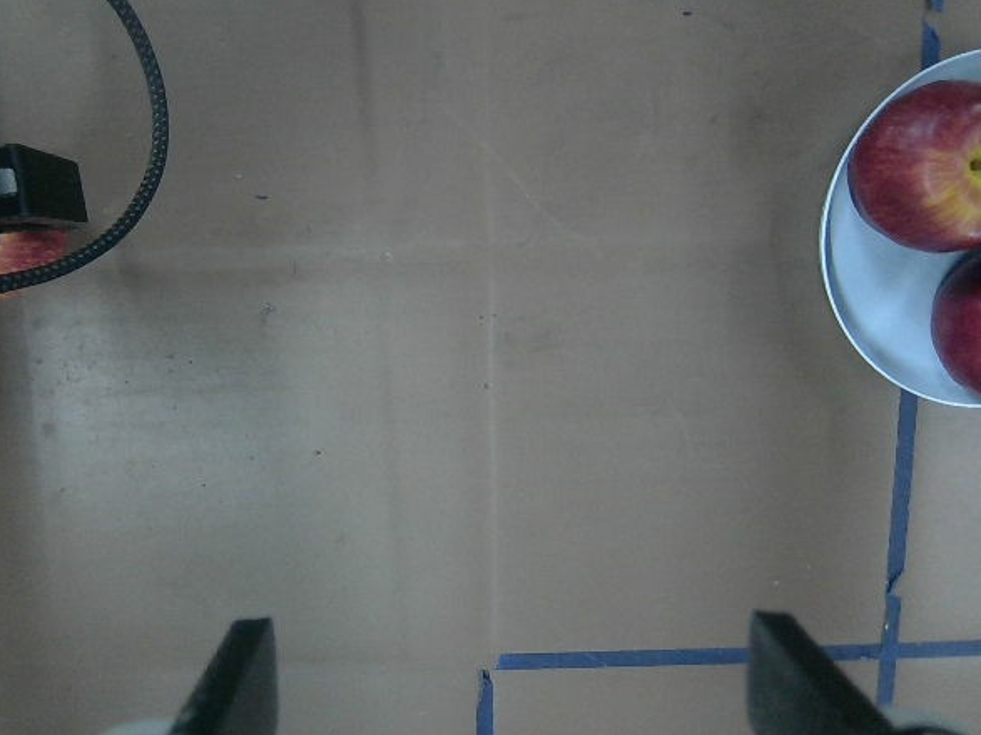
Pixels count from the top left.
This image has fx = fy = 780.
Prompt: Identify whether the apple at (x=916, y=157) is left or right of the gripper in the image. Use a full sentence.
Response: The side of the gripper that the apple at (x=916, y=157) is on is the right.

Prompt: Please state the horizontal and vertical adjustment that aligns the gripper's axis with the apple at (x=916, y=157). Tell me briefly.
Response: You'd move 19.1 centimeters right and 12.6 centimeters up.

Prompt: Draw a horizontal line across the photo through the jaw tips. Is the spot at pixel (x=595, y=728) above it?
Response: No.

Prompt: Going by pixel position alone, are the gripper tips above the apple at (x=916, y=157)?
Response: No.

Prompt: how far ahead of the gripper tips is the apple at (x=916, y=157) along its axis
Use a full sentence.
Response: The approach-axis offset between the TCP and the apple at (x=916, y=157) is 19.4 centimeters.

